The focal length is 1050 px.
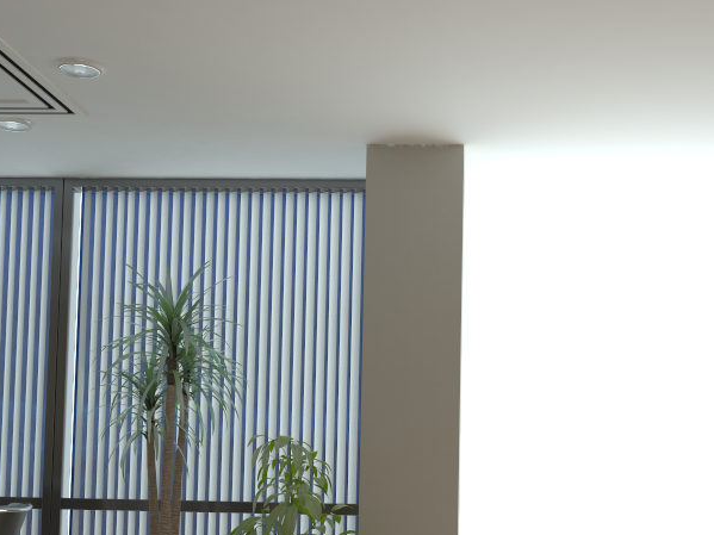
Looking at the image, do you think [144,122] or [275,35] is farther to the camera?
[144,122]

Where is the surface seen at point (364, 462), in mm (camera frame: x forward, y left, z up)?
(6296, -41, -1183)

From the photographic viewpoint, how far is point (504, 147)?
21.6 feet

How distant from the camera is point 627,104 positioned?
573cm

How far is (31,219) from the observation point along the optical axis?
785 cm

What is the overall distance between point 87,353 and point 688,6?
488cm

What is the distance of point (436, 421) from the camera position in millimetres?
6293

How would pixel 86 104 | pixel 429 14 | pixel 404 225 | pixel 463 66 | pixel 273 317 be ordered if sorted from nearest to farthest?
1. pixel 429 14
2. pixel 463 66
3. pixel 86 104
4. pixel 404 225
5. pixel 273 317

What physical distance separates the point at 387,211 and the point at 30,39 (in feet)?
7.56

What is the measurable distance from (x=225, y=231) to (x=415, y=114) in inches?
84.9

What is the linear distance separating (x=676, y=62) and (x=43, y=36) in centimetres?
299

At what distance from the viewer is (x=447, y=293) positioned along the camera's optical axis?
6.42m

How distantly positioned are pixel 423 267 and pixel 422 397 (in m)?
0.80

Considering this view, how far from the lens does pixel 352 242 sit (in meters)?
7.57

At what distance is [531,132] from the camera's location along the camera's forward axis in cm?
629

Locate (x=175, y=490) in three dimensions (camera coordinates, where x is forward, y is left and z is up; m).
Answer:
(6.67, 1.16, -1.42)

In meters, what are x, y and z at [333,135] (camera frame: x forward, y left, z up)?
(6.48, 0.14, 0.79)

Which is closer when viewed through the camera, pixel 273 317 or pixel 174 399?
pixel 174 399

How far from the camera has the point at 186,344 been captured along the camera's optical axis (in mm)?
6290

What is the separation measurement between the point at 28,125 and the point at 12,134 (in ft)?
0.99

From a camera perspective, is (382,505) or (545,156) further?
(545,156)

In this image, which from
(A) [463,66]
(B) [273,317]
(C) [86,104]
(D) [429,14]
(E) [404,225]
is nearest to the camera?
(D) [429,14]

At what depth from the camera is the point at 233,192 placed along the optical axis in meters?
7.67
